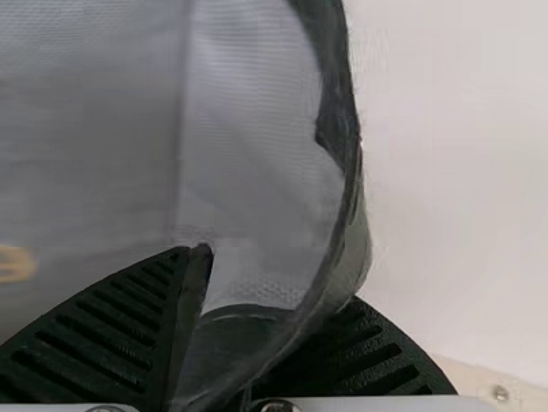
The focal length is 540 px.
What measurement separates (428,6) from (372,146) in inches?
3.64

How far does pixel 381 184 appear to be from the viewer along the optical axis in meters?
0.347

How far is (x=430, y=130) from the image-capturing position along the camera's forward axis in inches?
12.05

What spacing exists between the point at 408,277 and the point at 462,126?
0.150 m

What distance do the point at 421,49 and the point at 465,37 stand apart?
0.021 metres

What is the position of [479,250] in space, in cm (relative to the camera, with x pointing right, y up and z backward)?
(14.1, -3.1, -37.0)

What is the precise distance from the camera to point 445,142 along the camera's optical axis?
0.310 m

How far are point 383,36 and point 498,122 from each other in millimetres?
80

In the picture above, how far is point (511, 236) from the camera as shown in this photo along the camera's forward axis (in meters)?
0.352

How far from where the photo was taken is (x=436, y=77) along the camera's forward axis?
0.918ft

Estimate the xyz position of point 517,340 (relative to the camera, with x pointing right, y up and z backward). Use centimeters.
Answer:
(19.9, -11.0, -43.9)

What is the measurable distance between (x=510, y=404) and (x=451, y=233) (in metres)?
0.200

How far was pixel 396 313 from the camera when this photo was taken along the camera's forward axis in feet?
1.479

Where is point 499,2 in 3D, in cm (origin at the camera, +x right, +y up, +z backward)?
(10.1, 9.1, -24.5)

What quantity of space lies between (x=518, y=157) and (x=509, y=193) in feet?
0.095

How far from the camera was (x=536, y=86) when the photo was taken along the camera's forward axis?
0.888ft

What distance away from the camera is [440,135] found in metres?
0.307

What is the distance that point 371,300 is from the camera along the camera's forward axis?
44.6 cm
